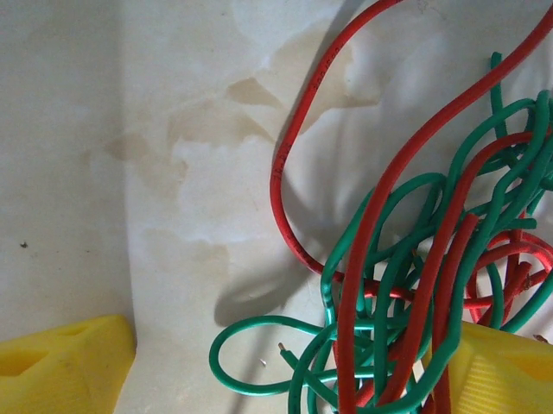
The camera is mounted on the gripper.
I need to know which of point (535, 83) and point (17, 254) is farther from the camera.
Point (535, 83).
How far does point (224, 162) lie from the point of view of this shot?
97 mm.
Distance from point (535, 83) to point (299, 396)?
129 mm.
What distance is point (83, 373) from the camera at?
74 mm.
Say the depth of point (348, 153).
104 mm.
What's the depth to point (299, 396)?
89 mm.
